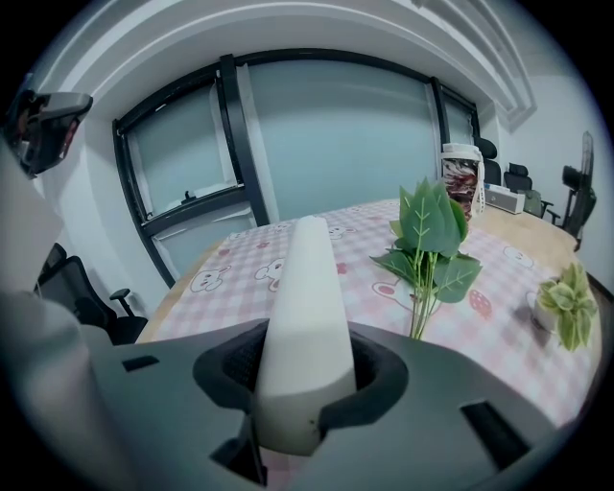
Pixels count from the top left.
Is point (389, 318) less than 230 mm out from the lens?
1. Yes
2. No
1. Yes
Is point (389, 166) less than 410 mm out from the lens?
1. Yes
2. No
2. No
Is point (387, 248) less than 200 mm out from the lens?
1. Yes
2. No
2. No
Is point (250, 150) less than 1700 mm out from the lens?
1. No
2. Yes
2. Yes
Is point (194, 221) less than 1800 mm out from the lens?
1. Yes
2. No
1. Yes
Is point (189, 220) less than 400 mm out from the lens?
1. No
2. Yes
1. No
